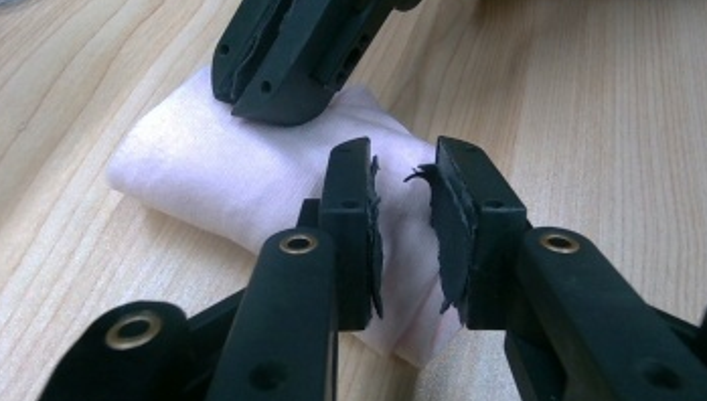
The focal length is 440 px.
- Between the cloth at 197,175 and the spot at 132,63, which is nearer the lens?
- the cloth at 197,175
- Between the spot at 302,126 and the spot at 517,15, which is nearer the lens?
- the spot at 302,126
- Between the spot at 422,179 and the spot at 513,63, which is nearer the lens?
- the spot at 422,179
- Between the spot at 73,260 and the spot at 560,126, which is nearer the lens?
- the spot at 73,260
